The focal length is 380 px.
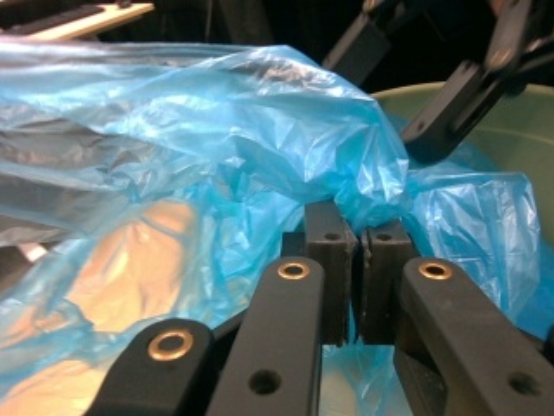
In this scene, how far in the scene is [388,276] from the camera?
8.4 centimetres

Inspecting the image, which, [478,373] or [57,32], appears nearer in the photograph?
[478,373]

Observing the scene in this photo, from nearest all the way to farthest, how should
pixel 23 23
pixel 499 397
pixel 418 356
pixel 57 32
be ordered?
1. pixel 499 397
2. pixel 418 356
3. pixel 57 32
4. pixel 23 23

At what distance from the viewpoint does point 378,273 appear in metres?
0.084

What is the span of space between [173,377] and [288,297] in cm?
2.3

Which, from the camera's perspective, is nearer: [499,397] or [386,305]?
[499,397]

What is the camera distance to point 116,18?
165.7cm

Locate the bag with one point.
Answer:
(205, 148)

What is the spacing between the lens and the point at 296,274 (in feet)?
0.253

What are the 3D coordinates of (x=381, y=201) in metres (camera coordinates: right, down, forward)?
(0.027, -0.002, 0.095)

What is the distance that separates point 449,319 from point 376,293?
0.079 ft

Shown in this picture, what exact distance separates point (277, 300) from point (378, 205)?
0.041 meters

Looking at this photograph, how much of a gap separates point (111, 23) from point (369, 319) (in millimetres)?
1893

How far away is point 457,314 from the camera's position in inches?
2.47

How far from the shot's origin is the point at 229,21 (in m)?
1.464

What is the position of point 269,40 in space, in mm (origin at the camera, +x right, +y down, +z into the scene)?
(-28, -654, 1468)

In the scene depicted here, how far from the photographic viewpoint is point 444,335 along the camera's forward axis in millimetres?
59

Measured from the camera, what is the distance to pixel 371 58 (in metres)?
0.208
